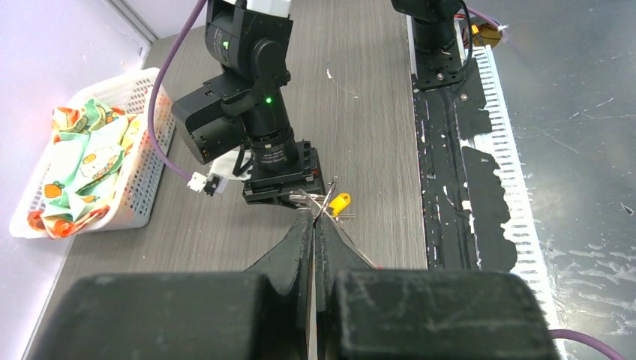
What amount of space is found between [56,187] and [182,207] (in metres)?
0.259

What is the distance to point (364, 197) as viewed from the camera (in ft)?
1.598

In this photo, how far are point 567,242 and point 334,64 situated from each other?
0.473m

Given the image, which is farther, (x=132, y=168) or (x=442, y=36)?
(x=132, y=168)

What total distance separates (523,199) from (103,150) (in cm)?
72.7

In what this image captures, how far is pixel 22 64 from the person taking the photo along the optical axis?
652mm

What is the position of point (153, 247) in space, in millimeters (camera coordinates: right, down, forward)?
(-301, 120, 590)

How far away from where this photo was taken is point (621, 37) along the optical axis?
1.488 ft

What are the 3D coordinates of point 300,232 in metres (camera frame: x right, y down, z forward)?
(-0.006, 0.018, 0.118)

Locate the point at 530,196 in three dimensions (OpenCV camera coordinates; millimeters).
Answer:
(269, 19, 405)

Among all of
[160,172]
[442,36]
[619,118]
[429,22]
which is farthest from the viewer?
[160,172]

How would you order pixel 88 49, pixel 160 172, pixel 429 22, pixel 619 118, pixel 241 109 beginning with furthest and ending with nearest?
pixel 88 49 → pixel 160 172 → pixel 429 22 → pixel 619 118 → pixel 241 109

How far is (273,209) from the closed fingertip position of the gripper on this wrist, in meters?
0.393

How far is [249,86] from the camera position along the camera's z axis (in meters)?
0.331

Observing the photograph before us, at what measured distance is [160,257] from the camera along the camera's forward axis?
1.884 ft

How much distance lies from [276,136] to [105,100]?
573 millimetres

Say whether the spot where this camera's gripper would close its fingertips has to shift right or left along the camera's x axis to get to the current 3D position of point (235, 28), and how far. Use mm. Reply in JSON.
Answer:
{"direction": "left", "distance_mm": 72}

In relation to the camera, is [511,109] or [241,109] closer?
[241,109]

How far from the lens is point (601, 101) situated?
425 millimetres

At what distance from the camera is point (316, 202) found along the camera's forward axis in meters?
0.444

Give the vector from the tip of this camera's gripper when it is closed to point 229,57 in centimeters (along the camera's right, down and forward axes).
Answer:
(-8.2, -13.8, 16.0)

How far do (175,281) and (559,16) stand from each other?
2.205 feet

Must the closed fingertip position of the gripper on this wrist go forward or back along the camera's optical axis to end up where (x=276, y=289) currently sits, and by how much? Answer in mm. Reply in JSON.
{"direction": "back", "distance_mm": 107}

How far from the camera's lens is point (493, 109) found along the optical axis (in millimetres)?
475

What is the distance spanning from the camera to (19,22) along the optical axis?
2.141ft

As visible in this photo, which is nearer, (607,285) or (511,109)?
(607,285)

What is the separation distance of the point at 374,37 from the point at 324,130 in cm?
22.3
